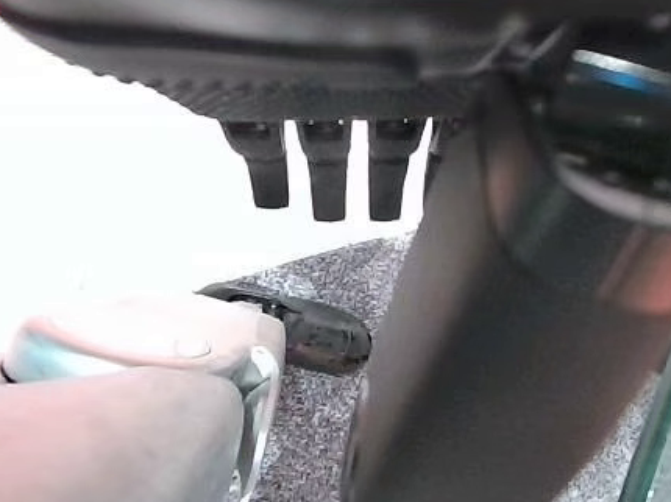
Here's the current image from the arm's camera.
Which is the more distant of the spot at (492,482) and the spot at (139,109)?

the spot at (139,109)

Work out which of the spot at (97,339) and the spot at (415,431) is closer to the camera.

the spot at (415,431)

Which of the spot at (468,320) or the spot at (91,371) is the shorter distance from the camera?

the spot at (468,320)

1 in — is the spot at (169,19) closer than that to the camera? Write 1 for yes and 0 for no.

0

